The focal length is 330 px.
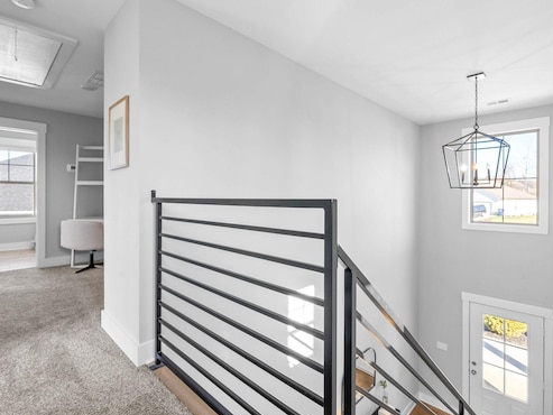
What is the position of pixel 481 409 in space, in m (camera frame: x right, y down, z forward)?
(2.93, 2.88, 4.86)

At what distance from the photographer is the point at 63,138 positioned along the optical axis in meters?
4.57

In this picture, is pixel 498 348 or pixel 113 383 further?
pixel 498 348

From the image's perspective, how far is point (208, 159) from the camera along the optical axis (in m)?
2.23

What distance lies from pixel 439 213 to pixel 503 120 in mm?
1593

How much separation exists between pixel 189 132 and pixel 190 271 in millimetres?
906

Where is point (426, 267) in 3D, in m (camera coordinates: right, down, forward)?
(2.45, 0.97, 5.44)

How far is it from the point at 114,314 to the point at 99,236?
236cm

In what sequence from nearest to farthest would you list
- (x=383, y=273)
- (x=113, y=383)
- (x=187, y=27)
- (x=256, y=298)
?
(x=113, y=383) < (x=187, y=27) < (x=256, y=298) < (x=383, y=273)

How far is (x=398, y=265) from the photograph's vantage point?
4.95m

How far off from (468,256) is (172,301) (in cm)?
462

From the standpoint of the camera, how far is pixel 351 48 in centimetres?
277

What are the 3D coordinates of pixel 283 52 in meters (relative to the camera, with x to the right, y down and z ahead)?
(0.06, -1.35, 2.78)

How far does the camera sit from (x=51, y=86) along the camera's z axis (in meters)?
3.48

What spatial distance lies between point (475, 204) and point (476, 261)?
854 mm

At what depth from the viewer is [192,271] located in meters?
2.13

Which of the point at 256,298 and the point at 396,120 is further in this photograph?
the point at 396,120

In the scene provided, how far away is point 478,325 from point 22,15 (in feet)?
20.3

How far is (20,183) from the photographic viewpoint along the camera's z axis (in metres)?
6.14

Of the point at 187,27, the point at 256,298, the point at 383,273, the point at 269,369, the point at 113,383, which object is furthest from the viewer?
the point at 383,273

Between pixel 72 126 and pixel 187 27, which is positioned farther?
pixel 72 126

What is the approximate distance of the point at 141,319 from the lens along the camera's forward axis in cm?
191

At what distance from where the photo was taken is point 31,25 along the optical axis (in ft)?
7.43
